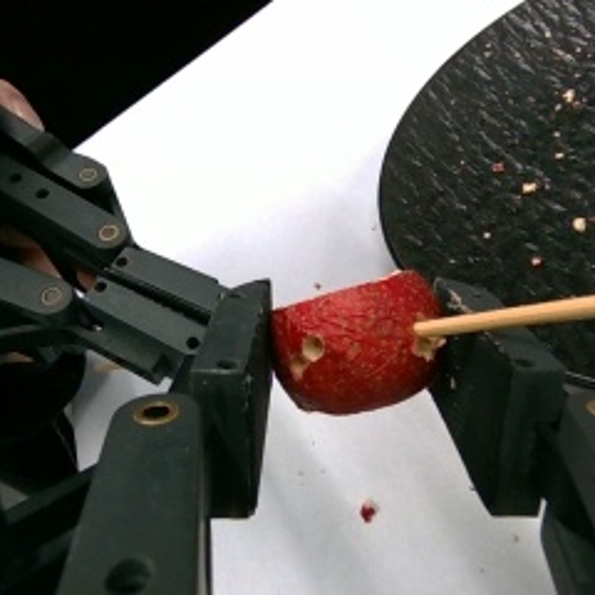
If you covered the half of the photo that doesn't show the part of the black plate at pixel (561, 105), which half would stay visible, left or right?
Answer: right
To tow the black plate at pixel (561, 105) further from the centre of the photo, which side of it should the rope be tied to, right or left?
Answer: right
